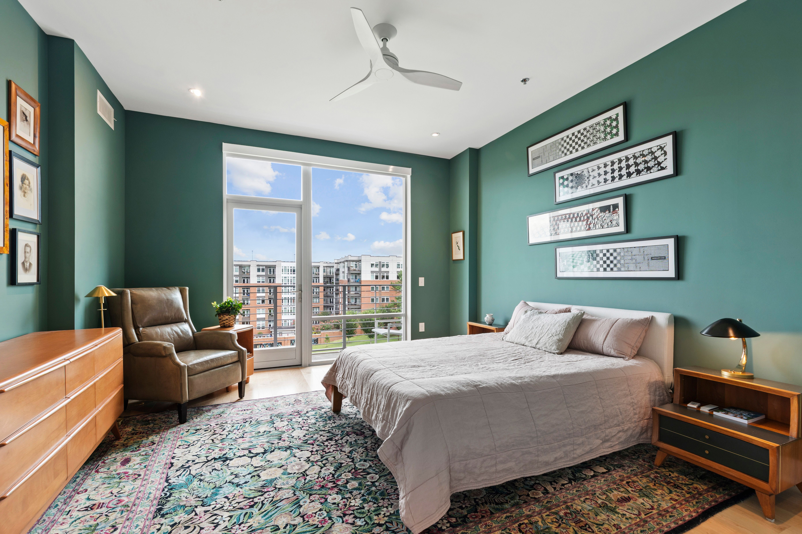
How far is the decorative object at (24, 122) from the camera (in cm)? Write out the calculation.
Endpoints: (9, 80), (38, 155)
Real size ≈ 57.7 cm
Size in pixels = √((38 − 9)² + (155 − 80)²) = 80 px
Focal length ≈ 330 px
Distance from the camera = focal length × real size ÷ size in pixels = 330 × 57.7 ÷ 80 = 238.0 cm
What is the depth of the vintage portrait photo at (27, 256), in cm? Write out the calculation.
Endpoints: (24, 229), (24, 284)
Real size ≈ 36.1 cm
Size in pixels = 284 − 229 = 55 px
Distance from the camera = focal length × real size ÷ size in pixels = 330 × 36.1 ÷ 55 = 216.6 cm
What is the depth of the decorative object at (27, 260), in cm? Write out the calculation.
Endpoints: (25, 230), (25, 284)
Real size ≈ 35.9 cm
Size in pixels = 284 − 230 = 54 px
Distance from the camera = focal length × real size ÷ size in pixels = 330 × 35.9 ÷ 54 = 219.4 cm
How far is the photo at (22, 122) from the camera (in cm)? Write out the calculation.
Endpoints: (9, 80), (38, 155)
Real size ≈ 57.8 cm
Size in pixels = √((38 − 9)² + (155 − 80)²) = 80 px
Distance from the camera = focal length × real size ÷ size in pixels = 330 × 57.8 ÷ 80 = 238.4 cm
